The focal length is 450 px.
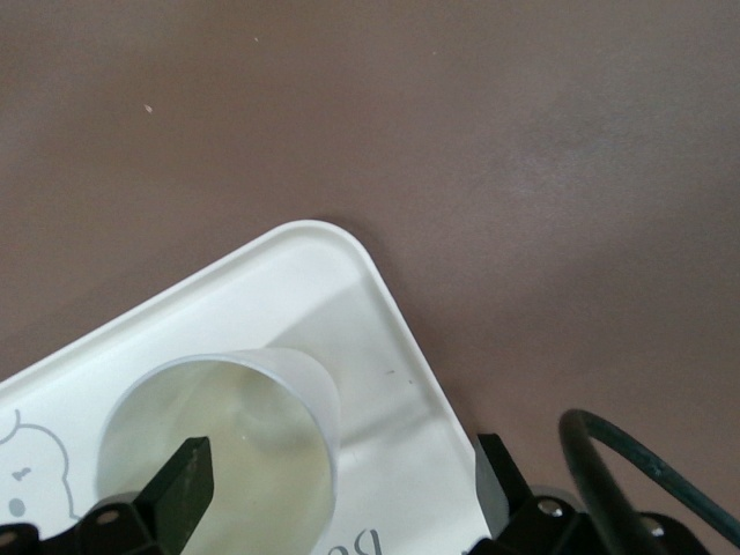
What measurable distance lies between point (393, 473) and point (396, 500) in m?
0.013

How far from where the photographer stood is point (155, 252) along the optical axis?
0.738 feet

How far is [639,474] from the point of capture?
0.690 ft

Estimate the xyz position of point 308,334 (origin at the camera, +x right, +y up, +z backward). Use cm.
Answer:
(-3.1, -2.7, -21.6)

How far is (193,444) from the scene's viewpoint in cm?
14.1

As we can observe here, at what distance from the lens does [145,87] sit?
225 millimetres

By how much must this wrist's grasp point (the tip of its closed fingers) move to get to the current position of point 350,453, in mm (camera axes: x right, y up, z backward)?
(0, -24, -52)

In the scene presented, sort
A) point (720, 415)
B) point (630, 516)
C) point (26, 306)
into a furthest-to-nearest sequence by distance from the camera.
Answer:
point (26, 306)
point (720, 415)
point (630, 516)

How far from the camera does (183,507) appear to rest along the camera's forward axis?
12.7cm

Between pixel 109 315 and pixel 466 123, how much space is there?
0.666 feet

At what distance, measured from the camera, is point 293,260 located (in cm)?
21.6

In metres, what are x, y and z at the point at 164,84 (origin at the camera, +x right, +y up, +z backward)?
(-0.105, 0.098, -0.225)

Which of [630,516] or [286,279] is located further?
[286,279]

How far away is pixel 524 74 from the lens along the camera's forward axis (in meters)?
0.214

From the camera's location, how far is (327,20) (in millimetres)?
220

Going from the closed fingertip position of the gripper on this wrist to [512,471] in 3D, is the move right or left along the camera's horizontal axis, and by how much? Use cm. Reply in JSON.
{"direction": "right", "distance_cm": 4.9}

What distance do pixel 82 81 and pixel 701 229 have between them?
314 mm

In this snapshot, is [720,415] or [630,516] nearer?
[630,516]

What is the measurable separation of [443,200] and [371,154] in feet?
0.136

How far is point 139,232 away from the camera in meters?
0.225

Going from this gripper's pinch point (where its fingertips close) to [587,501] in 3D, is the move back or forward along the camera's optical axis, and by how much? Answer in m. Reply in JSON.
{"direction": "back", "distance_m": 0.070}

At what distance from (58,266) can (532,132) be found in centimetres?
24.7

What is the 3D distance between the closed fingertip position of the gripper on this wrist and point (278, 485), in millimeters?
63

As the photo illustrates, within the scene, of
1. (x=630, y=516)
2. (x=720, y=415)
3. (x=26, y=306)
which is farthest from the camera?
(x=26, y=306)

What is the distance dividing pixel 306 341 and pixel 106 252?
0.371ft

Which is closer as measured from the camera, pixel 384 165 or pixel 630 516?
pixel 630 516

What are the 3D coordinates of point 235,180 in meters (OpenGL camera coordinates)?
(-0.068, 0.049, -0.222)
